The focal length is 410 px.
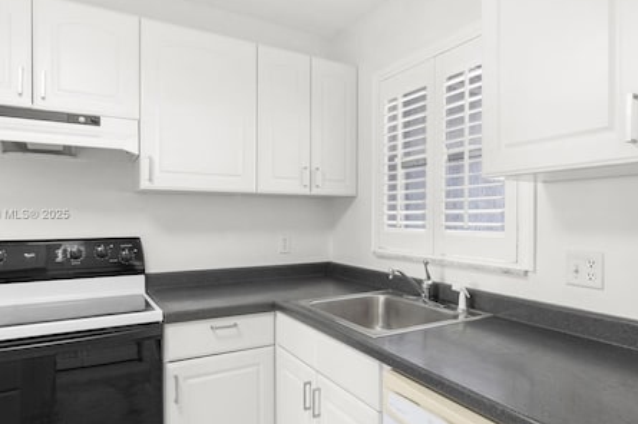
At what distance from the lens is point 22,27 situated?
68.6 inches

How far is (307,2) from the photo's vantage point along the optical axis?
235 centimetres

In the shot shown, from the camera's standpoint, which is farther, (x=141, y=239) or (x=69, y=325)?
(x=141, y=239)

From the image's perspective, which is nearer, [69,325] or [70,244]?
[69,325]

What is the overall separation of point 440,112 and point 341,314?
1045 mm

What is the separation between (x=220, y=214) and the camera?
2.46m

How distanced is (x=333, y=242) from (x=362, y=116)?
2.77 feet

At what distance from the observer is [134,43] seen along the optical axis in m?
1.95

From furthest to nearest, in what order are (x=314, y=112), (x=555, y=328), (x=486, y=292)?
(x=314, y=112)
(x=486, y=292)
(x=555, y=328)

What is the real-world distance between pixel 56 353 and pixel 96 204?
2.83ft

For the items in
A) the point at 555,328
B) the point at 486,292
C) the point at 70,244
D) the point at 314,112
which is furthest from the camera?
the point at 314,112

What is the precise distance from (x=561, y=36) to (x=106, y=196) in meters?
2.08

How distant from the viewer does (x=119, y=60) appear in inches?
75.5

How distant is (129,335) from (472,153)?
1539 millimetres

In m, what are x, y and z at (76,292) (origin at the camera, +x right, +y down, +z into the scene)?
(-1.11, 0.38, 1.99)

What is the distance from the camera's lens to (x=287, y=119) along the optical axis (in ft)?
7.56

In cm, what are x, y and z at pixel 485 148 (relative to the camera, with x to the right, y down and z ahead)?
(53, -20, 128)

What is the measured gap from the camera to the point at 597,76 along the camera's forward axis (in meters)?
0.97

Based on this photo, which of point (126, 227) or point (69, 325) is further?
point (126, 227)

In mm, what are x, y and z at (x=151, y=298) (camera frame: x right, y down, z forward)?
(-785, 411, 2011)

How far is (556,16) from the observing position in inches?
41.6

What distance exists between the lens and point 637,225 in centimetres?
117

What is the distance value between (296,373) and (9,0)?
1884 millimetres
